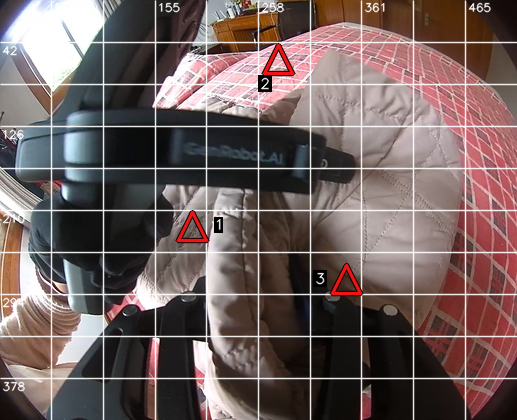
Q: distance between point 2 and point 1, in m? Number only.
0.45
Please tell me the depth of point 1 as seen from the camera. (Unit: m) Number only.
0.14
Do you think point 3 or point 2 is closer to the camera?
point 3
